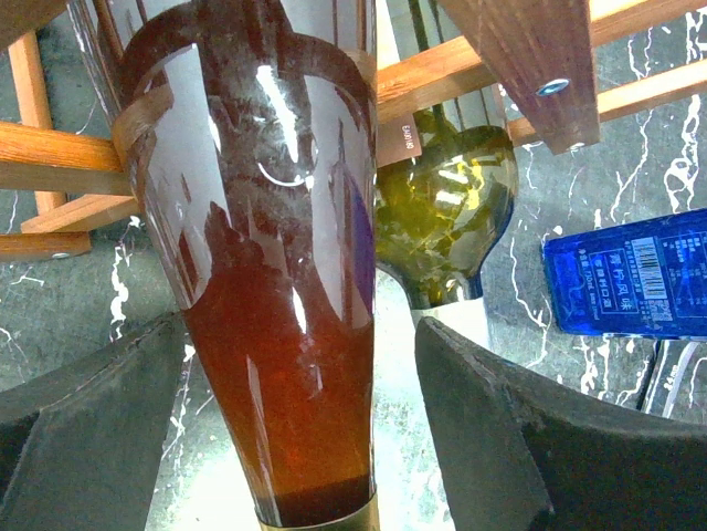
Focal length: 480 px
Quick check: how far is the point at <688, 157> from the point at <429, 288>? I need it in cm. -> 28.5 centimeters
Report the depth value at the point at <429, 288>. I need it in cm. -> 18.6 centimeters
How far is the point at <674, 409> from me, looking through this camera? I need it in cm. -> 33.4 centimeters
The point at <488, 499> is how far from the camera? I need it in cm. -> 9.3 centimeters
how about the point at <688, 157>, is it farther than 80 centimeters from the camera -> no
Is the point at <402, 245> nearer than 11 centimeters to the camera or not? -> no
